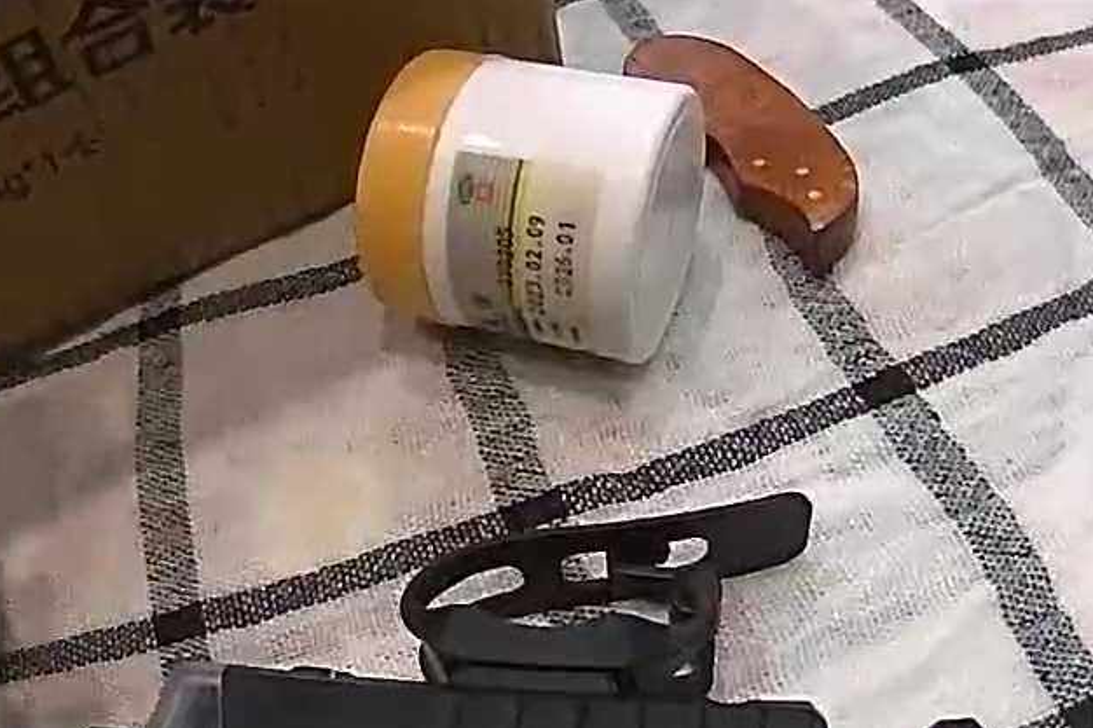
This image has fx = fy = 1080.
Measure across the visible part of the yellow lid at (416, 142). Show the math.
Actual span ≈ 3.6 cm
Endpoints: (386, 304), (434, 50)
Span in pixels = √((434 − 386)² + (304 − 50)²) = 258 px
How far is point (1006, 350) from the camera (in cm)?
14.8
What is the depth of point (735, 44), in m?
0.197
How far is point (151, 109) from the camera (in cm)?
15.3
